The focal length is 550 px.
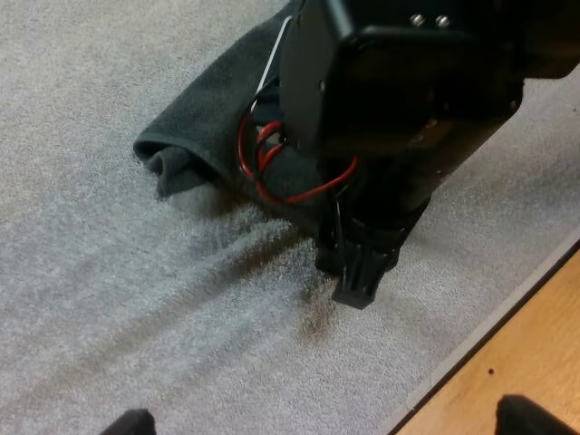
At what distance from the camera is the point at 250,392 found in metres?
0.34

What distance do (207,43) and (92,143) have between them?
5.32 inches

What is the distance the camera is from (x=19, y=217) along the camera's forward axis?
1.207 ft

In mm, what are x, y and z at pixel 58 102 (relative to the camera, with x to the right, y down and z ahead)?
(-181, -93, 415)

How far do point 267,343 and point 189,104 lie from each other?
171mm

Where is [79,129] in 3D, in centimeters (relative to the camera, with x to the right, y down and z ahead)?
(-16.2, -7.2, 40.7)

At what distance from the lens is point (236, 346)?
352 millimetres

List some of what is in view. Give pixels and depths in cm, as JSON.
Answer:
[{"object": "towel", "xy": [209, 119], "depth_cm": 37.7}]

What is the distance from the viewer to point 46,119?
407 millimetres

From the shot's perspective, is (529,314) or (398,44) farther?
(529,314)

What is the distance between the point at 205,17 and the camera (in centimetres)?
47.9

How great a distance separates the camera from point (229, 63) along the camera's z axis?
0.40m

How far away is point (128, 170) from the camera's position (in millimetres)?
398

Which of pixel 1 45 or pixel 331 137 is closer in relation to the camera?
pixel 331 137

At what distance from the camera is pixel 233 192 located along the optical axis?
404mm

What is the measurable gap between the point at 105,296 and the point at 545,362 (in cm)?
29.6

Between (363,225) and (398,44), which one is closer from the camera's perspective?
(398,44)

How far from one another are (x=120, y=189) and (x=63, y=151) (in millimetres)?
51
